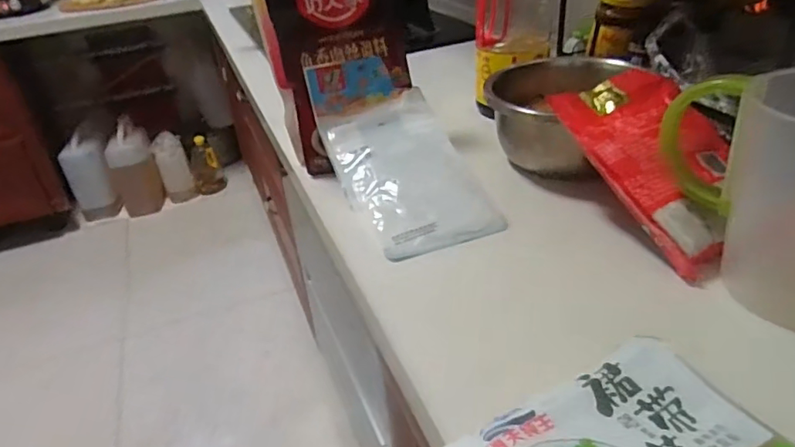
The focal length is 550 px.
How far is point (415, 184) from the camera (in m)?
0.593
